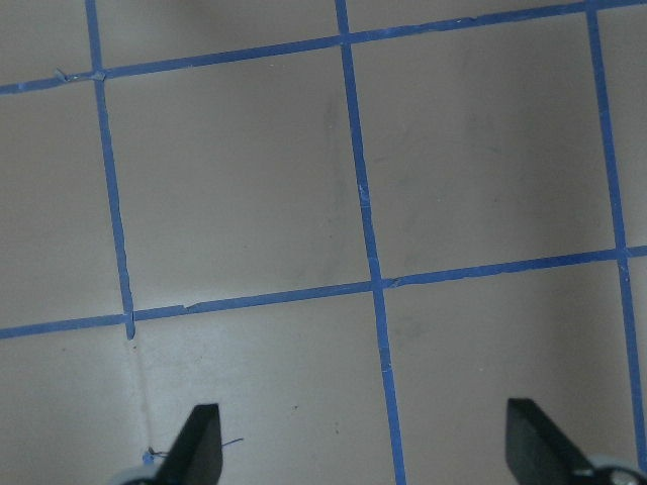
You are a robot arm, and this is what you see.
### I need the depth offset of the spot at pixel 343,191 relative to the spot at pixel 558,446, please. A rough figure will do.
34 cm farther.

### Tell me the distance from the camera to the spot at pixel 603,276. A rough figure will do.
Close to 46 cm.

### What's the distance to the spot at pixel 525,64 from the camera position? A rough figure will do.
It's roughly 45 cm from the lens.

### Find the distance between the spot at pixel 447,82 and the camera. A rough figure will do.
Roughly 45 cm.

